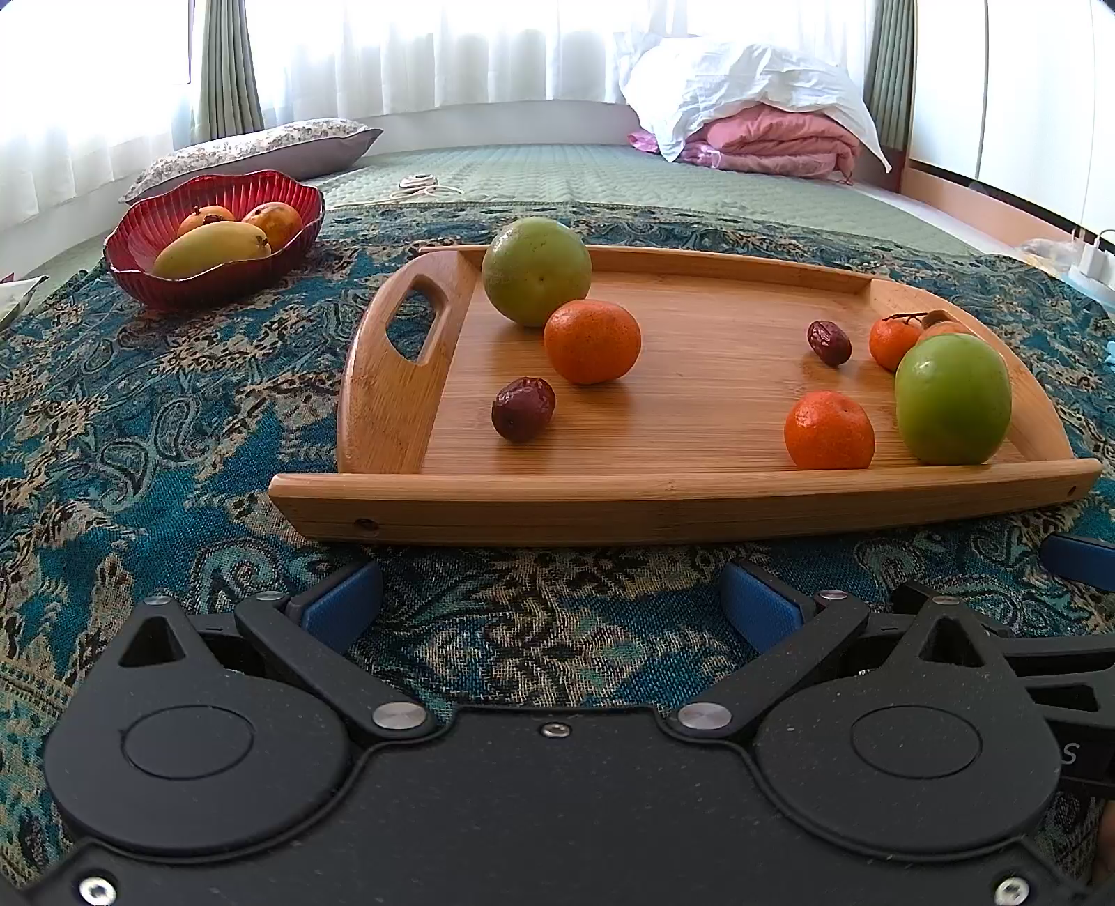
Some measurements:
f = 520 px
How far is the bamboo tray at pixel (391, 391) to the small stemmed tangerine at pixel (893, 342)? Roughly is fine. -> Approx. 258 millimeters
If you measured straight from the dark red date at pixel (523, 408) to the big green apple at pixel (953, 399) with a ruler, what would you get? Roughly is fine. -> Approx. 168 millimeters
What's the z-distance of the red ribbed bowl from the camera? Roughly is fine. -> Approx. 293 millimeters
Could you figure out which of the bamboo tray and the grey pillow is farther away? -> The grey pillow
